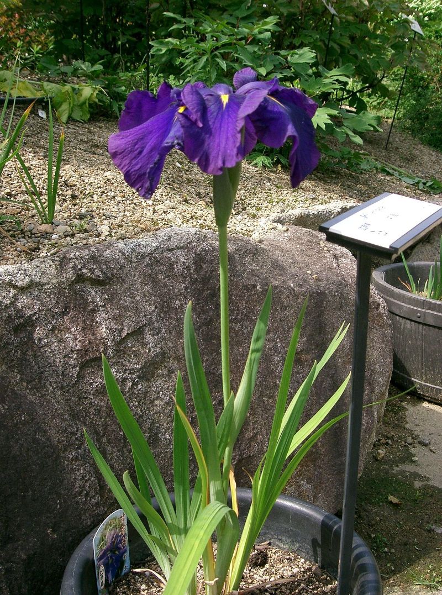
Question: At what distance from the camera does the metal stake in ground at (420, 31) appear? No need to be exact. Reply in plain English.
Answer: The camera is 2282 mm from the metal stake in ground at (420, 31).

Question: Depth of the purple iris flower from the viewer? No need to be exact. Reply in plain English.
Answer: Roughly 708 mm from the viewpoint.

